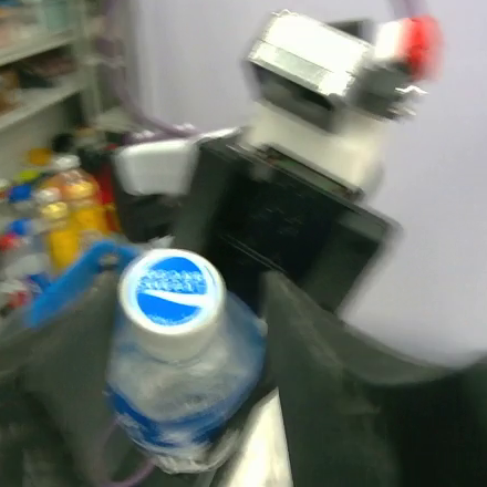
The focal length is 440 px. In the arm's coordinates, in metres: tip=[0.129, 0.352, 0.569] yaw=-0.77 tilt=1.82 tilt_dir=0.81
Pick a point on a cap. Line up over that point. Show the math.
Cap: pixel (172, 290)
Going straight down, the gripper lands at: (194, 281)
Error right in the picture: about -0.007 m
Error up in the picture: about -0.013 m
Picture right, in the arm's axes = (cos(yaw), sin(yaw)) = (cos(-0.77), sin(-0.77)) = (0.718, -0.696)
Picture up, in the arm's axes = (-sin(yaw), cos(yaw)) = (0.696, 0.718)
Move = error right * picture right + error up * picture up = -0.007 * (0.718, -0.696) + (-0.013) * (0.696, 0.718) = (-0.014, -0.004) m
Goal = tip + move = (0.129, 0.352) + (-0.014, -0.004) = (0.115, 0.348) m
Length of the move = sqrt((-0.014)^2 + (-0.004)^2) = 0.015 m
Lined up already (within 0.02 m)? 0.015 < 0.02, so yes
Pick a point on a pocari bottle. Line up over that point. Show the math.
Pocari bottle: pixel (187, 360)
Going straight down, the gripper lands at: (194, 281)
Error right in the picture: about -0.002 m
Error up in the picture: about -0.019 m
Picture right, in the arm's axes = (cos(yaw), sin(yaw)) = (cos(-0.77), sin(-0.77)) = (0.718, -0.696)
Picture up, in the arm's axes = (-sin(yaw), cos(yaw)) = (0.696, 0.718)
Move = error right * picture right + error up * picture up = -0.002 * (0.718, -0.696) + (-0.019) * (0.696, 0.718) = (-0.015, -0.012) m
Goal = tip + move = (0.129, 0.352) + (-0.015, -0.012) = (0.114, 0.340) m
Length of the move = sqrt((-0.015)^2 + (-0.012)^2) = 0.019 m
Lined up already (within 0.02 m)? 0.019 < 0.02, so yes
